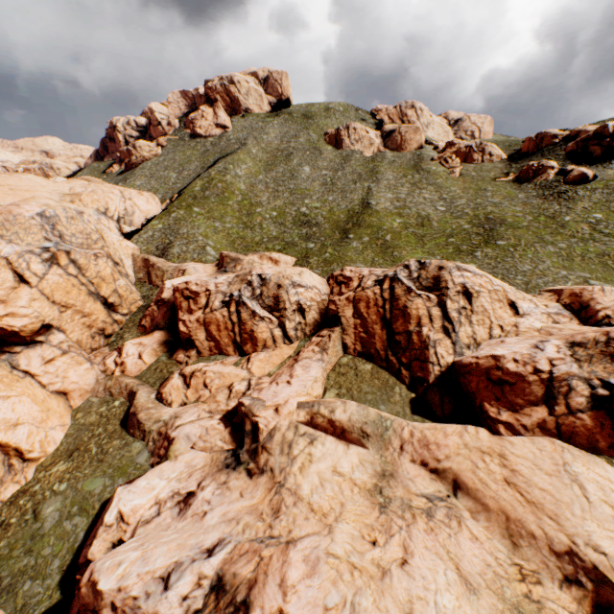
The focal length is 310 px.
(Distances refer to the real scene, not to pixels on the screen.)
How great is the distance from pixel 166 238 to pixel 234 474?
141ft

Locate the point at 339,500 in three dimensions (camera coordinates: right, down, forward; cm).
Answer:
(175, 1053, 1672)

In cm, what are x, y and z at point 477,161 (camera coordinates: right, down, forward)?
(3723, -3178, 6712)

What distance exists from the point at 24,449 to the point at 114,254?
23988 millimetres

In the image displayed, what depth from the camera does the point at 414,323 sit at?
1066 inches

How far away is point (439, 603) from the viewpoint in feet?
37.2

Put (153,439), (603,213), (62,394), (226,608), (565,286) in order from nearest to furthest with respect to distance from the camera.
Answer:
1. (226,608)
2. (153,439)
3. (62,394)
4. (565,286)
5. (603,213)

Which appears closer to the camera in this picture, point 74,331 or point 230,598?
point 230,598

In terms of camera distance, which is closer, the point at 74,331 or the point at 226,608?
the point at 226,608

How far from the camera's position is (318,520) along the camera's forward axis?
15148 mm

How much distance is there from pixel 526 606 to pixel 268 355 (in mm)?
23597

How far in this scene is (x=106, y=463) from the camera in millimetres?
23781

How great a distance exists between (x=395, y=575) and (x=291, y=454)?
9.16m

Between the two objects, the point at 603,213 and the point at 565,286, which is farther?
the point at 603,213

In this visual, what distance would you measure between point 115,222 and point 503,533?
5991cm

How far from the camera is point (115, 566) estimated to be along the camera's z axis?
547 inches

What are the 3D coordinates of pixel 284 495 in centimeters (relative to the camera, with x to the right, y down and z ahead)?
(-127, 1060, 1727)

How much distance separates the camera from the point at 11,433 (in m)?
24.6

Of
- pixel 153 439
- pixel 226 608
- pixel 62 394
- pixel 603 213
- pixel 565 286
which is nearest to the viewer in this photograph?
pixel 226 608

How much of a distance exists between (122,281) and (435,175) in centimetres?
5974

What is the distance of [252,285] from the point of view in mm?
33125

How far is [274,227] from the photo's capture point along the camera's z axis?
5638 cm

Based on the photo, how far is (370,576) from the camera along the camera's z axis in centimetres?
1175
